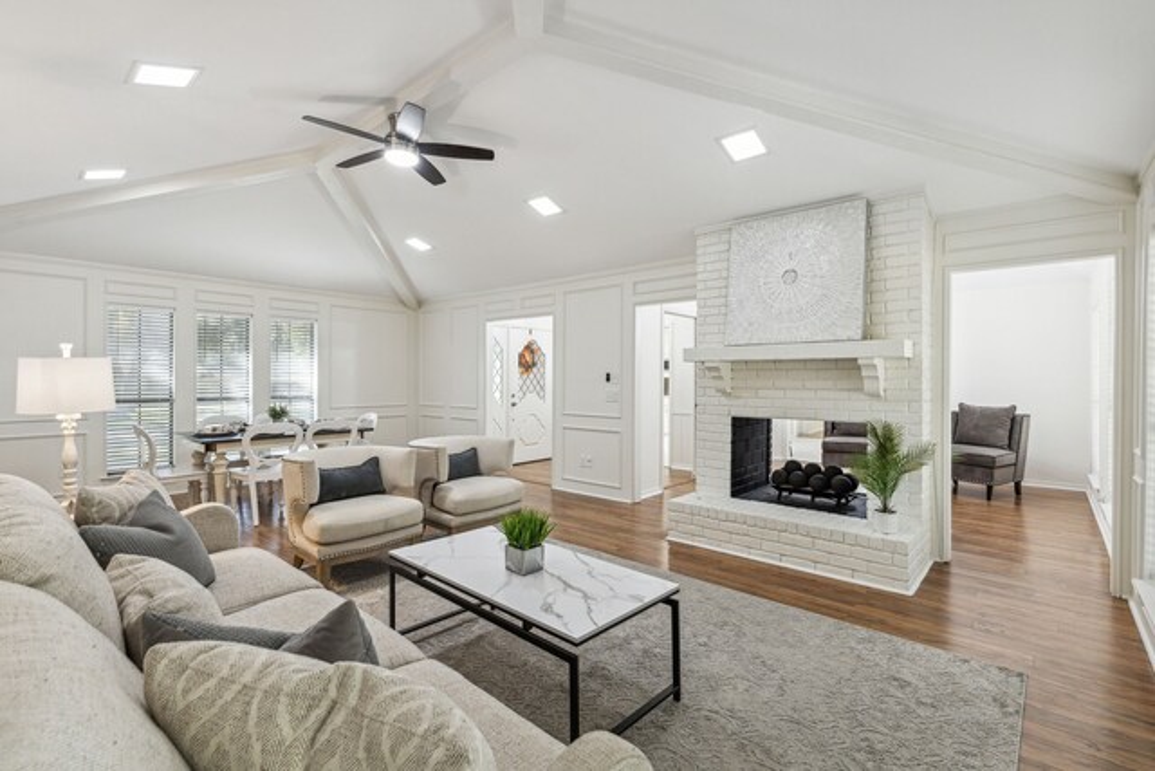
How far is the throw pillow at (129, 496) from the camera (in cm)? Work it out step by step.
Endpoints: (73, 516), (164, 487)
Physical size ~ 37.2 cm
Size in the image = sqrt((164 - 73)**2 + (516 - 487)**2) = 96 px
Focal length ~ 550 px
Distance from the camera = focal length * physical size / size in the image = 550 * 37.2 / 96 = 213.1 cm
